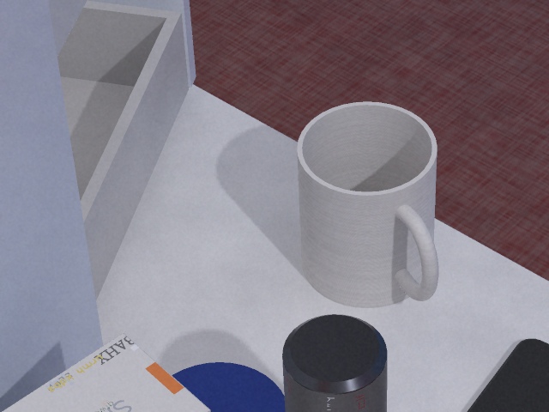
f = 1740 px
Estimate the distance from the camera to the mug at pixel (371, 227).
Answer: about 1030 mm
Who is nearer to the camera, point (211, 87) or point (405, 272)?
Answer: point (405, 272)
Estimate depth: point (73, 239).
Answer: about 948 mm
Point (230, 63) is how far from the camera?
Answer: about 2594 mm
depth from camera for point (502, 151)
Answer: about 2431 mm
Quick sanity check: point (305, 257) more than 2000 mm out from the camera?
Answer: no
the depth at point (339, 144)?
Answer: about 1088 mm
